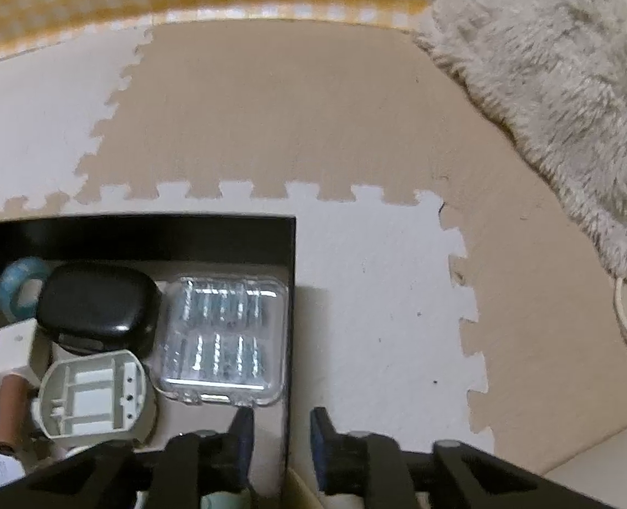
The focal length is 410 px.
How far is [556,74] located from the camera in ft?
0.886

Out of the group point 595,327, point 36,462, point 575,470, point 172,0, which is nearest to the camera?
point 36,462

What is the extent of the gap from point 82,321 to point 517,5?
41.4 cm

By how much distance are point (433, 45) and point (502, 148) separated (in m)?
0.155

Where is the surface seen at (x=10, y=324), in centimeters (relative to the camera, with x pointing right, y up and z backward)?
(-20.0, -3.9, -21.4)

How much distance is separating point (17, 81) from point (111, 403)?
0.446 m

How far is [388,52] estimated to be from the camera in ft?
1.356

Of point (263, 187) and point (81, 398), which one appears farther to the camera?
point (263, 187)

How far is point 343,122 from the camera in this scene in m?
0.338

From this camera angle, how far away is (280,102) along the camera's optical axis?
348mm

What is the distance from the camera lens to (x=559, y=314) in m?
0.258

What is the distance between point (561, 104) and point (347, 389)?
0.914 ft

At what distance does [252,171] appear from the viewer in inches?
11.82

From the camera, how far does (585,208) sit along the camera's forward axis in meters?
0.292

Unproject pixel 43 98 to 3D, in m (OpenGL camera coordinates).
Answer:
(-0.290, 0.186, -0.357)

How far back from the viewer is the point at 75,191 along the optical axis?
0.285 metres

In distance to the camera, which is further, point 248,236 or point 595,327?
point 595,327

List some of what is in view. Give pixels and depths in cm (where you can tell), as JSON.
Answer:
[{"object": "black case", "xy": [98, 305], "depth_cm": 20.1}, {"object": "black open box", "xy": [134, 233], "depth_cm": 20.4}, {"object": "clear plastic case", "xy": [225, 338]}, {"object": "fluffy grey pillow", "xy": [596, 71], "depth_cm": 23.8}]
